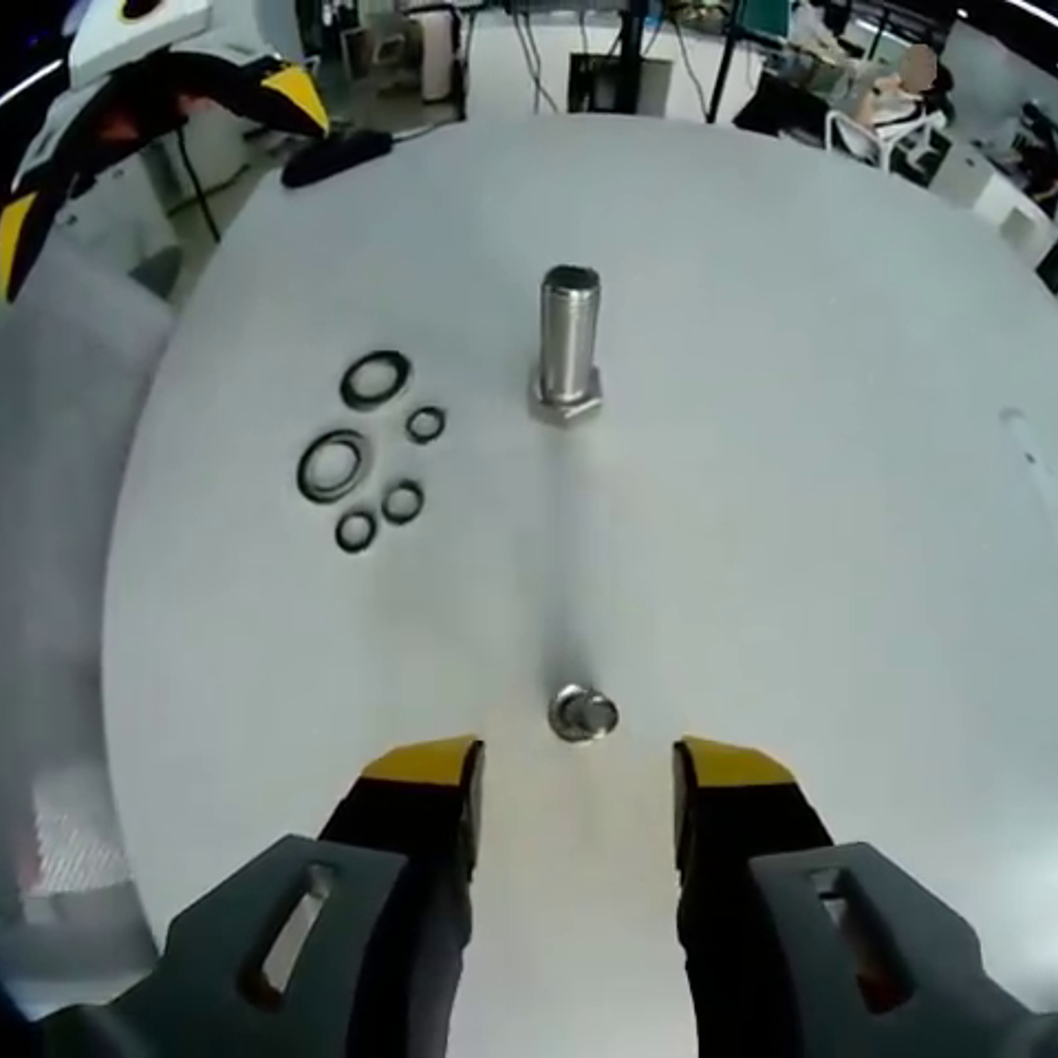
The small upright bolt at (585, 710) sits 14.8 cm from the camera.
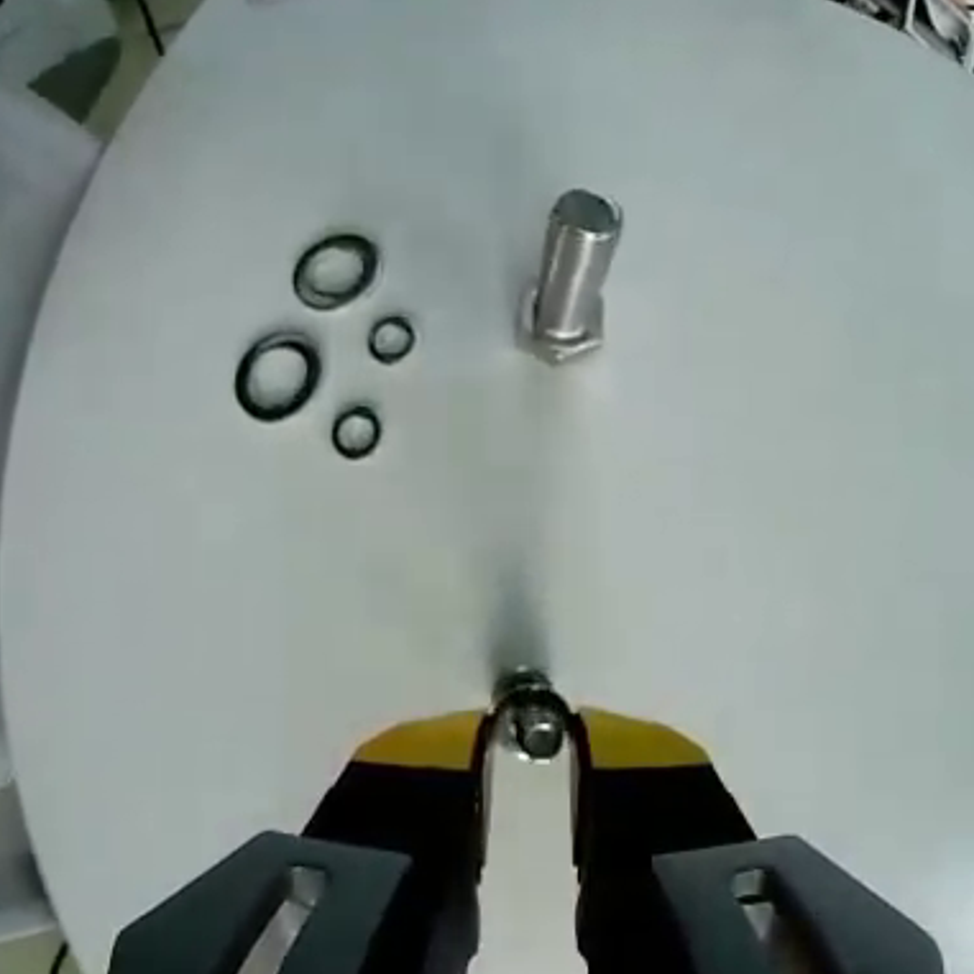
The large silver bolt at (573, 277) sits 14.5 cm from the camera.
